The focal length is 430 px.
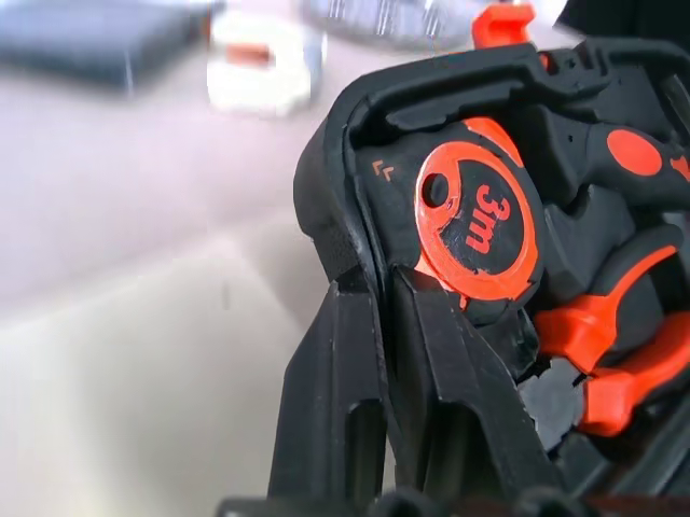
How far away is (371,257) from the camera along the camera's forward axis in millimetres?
97

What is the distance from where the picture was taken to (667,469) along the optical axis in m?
0.121

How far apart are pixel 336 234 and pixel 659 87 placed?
207mm

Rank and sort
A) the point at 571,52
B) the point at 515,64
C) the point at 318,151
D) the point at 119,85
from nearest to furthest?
1. the point at 318,151
2. the point at 515,64
3. the point at 571,52
4. the point at 119,85

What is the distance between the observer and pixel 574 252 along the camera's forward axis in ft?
0.460

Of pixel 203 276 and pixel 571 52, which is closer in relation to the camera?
pixel 571 52

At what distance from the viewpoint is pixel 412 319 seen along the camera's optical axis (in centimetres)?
7.4

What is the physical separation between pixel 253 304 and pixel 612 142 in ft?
0.533

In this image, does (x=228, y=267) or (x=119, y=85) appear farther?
(x=119, y=85)

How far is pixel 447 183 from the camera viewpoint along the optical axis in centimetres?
11.5

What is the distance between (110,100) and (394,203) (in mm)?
268

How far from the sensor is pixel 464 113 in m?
0.133

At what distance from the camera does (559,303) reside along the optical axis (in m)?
0.140

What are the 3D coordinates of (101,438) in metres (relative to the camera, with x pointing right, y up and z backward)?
(-0.082, -0.062, -0.144)

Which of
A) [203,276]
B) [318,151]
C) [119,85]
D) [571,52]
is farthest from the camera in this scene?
[119,85]

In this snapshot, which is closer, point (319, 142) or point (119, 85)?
point (319, 142)

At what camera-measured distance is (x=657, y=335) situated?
0.154 m

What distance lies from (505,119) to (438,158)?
49 millimetres

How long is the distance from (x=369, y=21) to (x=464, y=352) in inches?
16.88

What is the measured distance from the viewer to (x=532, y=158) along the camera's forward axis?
0.148m

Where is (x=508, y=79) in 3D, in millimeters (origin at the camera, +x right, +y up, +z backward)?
(54, 59, -137)

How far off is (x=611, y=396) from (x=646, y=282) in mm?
55

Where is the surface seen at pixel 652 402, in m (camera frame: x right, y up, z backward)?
(0.102, -0.048, -0.137)
